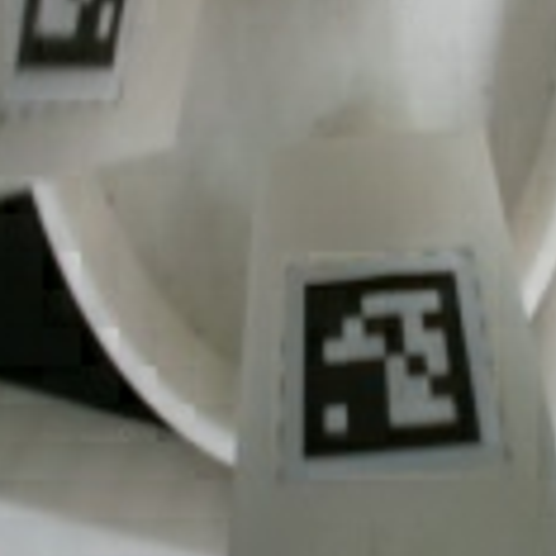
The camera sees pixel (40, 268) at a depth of 16.3 centimeters.
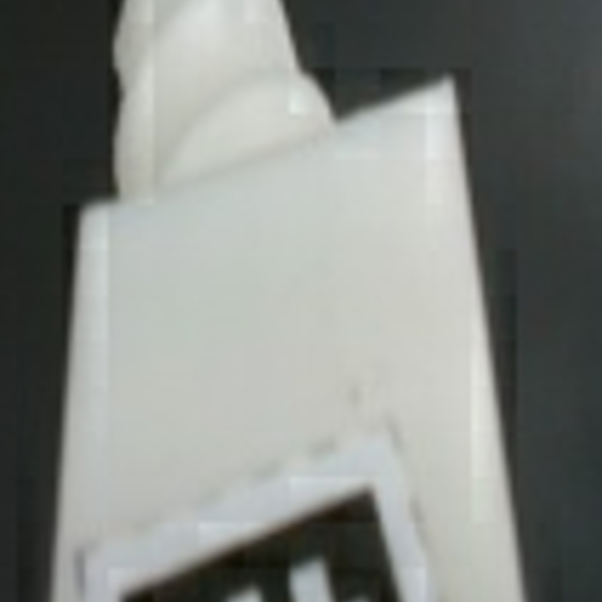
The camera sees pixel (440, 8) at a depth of 24.6 centimeters.
